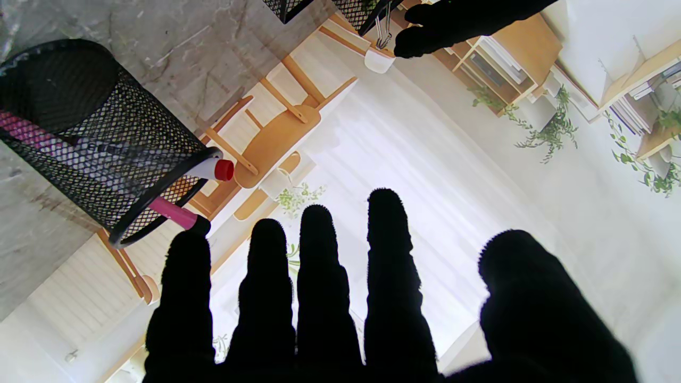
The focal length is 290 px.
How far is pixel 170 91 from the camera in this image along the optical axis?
0.947 ft

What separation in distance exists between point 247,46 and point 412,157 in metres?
0.296

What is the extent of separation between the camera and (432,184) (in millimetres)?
485

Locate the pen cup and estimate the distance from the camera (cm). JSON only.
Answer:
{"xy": [96, 138], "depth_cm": 17.4}

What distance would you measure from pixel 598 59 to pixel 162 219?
0.837m

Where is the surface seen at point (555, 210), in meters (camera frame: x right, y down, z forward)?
(0.393, 0.029, 0.510)

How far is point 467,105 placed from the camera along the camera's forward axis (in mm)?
507

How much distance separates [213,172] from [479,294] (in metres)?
0.458

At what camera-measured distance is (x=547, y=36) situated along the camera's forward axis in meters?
0.566

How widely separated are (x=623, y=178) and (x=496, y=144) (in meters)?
0.307

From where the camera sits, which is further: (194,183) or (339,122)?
(339,122)

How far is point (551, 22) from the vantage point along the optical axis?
0.583 m

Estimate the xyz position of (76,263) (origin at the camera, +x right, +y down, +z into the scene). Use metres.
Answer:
(-0.398, 0.107, 0.446)

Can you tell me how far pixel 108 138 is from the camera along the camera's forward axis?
0.574 ft

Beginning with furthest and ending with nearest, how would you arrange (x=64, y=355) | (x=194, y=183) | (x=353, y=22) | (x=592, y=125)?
(x=592, y=125) > (x=64, y=355) > (x=353, y=22) > (x=194, y=183)

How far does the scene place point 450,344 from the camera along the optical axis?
458 mm

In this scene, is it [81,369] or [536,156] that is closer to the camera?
[81,369]

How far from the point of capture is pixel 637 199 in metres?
0.577
